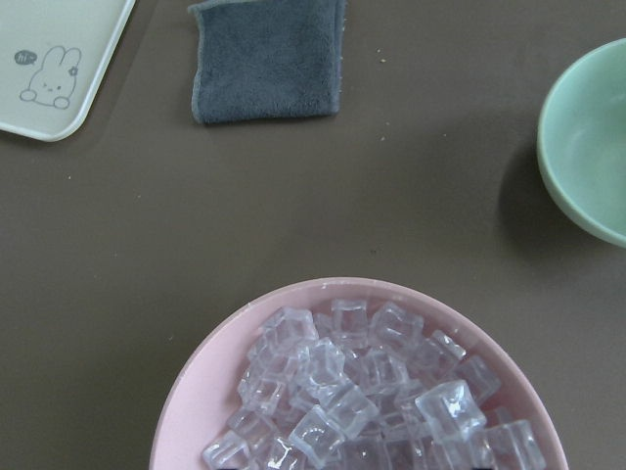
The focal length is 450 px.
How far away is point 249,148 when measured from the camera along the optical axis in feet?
1.221

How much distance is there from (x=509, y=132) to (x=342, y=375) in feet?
0.702

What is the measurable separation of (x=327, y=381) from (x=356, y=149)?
0.182 m

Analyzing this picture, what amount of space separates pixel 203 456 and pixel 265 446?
3.6 cm

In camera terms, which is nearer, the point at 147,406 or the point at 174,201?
the point at 147,406

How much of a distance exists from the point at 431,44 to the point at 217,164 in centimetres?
19.7

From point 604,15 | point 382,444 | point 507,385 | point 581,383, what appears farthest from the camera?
point 604,15

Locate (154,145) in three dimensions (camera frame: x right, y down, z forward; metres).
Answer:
(-0.139, -0.076, 0.392)

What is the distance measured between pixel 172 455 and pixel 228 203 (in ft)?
0.618

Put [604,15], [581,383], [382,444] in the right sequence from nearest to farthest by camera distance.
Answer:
[382,444], [581,383], [604,15]

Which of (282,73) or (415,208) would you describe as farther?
(282,73)

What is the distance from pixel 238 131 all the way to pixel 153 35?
13.8 centimetres

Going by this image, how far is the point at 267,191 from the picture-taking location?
36.0cm

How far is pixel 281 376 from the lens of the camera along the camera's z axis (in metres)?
0.259

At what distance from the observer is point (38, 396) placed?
362 millimetres

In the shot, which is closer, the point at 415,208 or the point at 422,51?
the point at 415,208

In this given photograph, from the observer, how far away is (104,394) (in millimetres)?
351

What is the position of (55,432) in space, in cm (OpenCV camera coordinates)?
(-20.3, 15.6, 35.2)

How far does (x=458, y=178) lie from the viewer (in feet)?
1.085

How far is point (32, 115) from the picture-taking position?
1.400ft

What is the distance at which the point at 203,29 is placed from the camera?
1.309ft

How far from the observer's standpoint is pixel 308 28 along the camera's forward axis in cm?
37.1

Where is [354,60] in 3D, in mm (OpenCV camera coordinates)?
(33, -142, 370)
